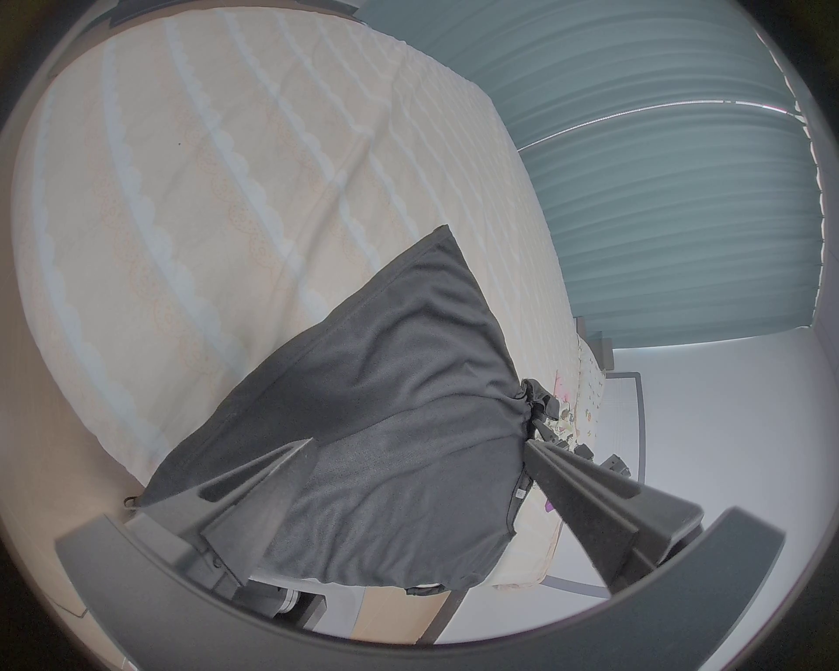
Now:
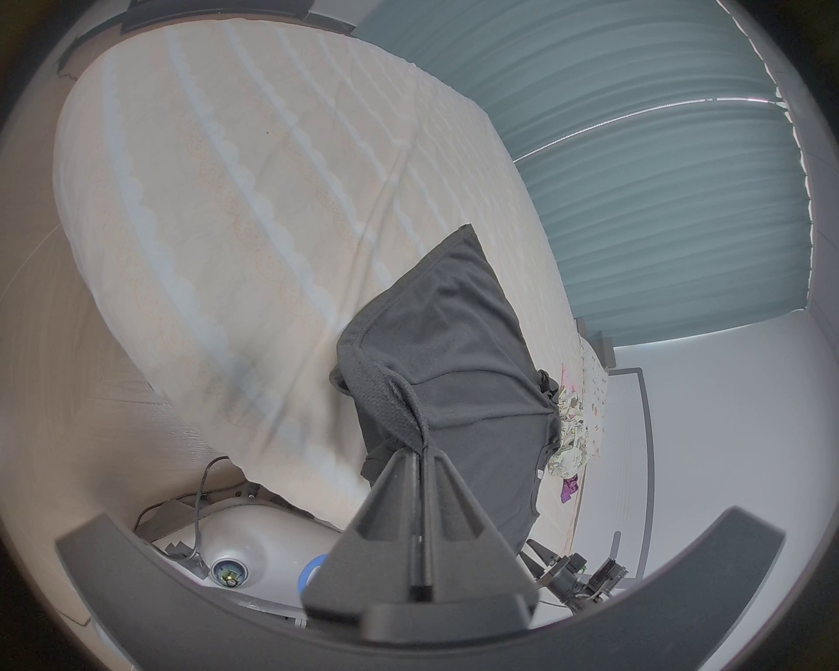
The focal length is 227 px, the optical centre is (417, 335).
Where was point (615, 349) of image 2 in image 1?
[614, 351]
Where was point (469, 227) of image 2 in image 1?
[446, 229]
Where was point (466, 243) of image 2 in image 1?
[439, 249]
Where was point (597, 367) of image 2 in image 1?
[594, 370]
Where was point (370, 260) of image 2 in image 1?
[295, 290]
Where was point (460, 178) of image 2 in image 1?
[444, 170]
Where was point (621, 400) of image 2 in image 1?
[617, 404]
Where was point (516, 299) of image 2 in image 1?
[505, 309]
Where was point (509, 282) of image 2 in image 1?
[497, 290]
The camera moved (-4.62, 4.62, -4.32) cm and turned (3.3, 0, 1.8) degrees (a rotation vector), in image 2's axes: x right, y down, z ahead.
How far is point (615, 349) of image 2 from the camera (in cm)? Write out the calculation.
In image 1: (614, 351)
Lens distortion: too large to triangulate
Estimated depth ≈ 158.1 cm
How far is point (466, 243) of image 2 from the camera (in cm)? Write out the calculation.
In image 1: (439, 249)
Lens distortion: small
With the camera's turn undone = (439, 249) rotated by (-3.3, 0, -1.8) degrees = (436, 263)
Parallax in x = 436 - 466 = -30 px
Pixels from centre = 436 - 417 = 19 px
Depth = (focal length * move right - pixels from centre * move ahead) / parallax = (227 * (-4.62) - 19 * (-4.32)) / (-30) = (-1048.74 - (-82.08)) / (-30) = -966.66 / (-30) = 32.2 cm
